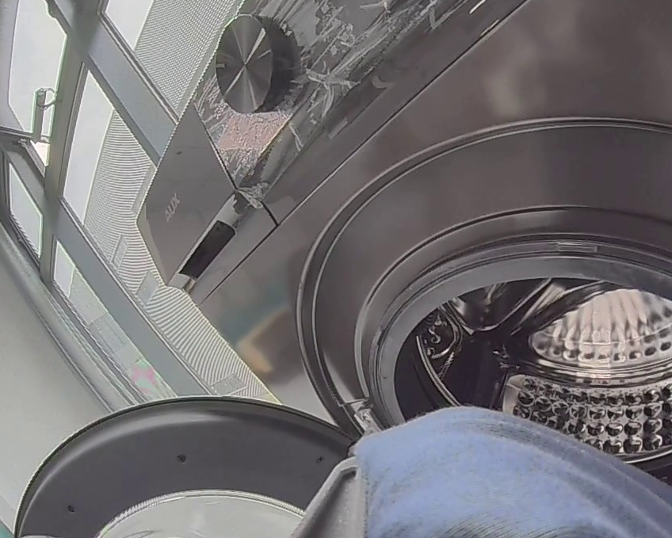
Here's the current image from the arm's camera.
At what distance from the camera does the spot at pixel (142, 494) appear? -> Approx. 13.4 in.
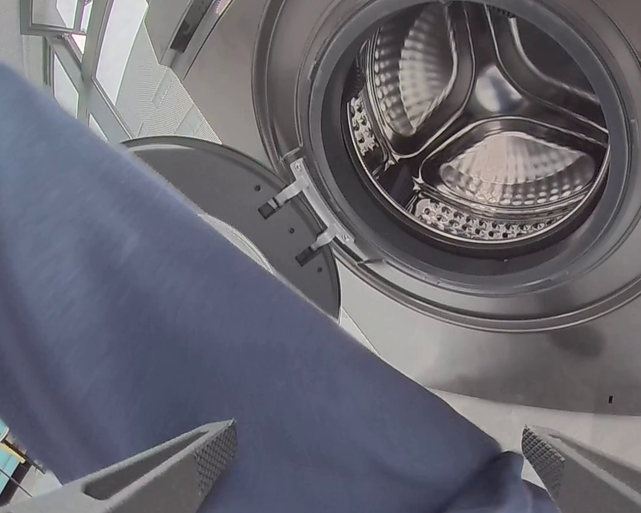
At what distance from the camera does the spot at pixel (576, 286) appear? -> Approx. 9.5 in.
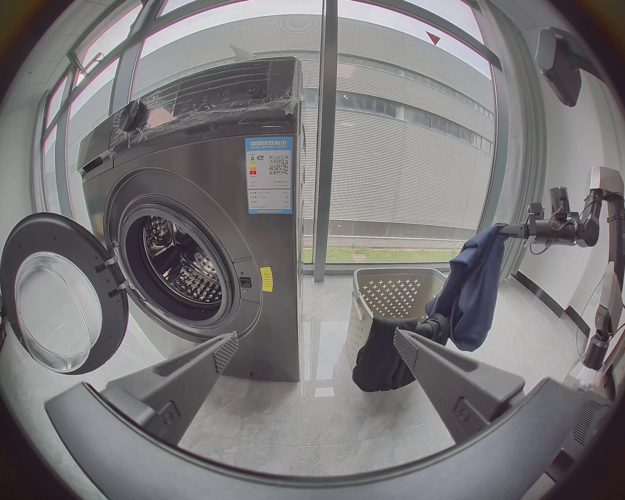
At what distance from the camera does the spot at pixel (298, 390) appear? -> Approx. 19.1 in.
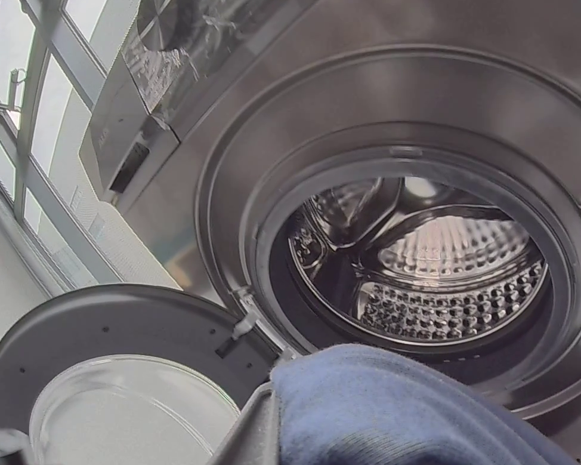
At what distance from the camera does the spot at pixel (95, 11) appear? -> Approx. 43.4 in.
